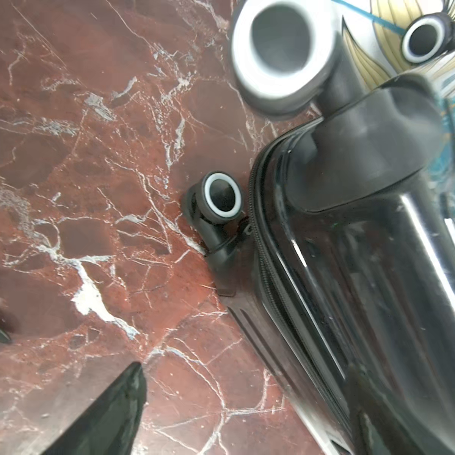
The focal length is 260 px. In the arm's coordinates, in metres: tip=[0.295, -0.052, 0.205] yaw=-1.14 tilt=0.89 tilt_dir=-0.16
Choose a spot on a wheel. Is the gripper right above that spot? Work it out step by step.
Wheel: pixel (219, 196)
Where the gripper would land: (133, 321)
Error right in the image ~ 0.065 m
Error up in the image ~ 0.120 m
Image right, in the arm's axes = (cos(yaw), sin(yaw)) = (cos(-1.14), sin(-1.14)) = (0.418, -0.909)
Image up, in the arm's axes = (-sin(yaw), cos(yaw)) = (0.909, 0.418)
Move = error right * image right + error up * image up = 0.065 * (0.418, -0.909) + 0.120 * (0.909, 0.418) = (0.136, -0.009) m
Goal = tip + move = (0.295, -0.052) + (0.136, -0.009) = (0.431, -0.061) m
Length of the move = sqrt(0.136**2 + (-0.009)**2) = 0.136 m
Lined up (within 0.02 m)? 0.136 >= 0.02, so no
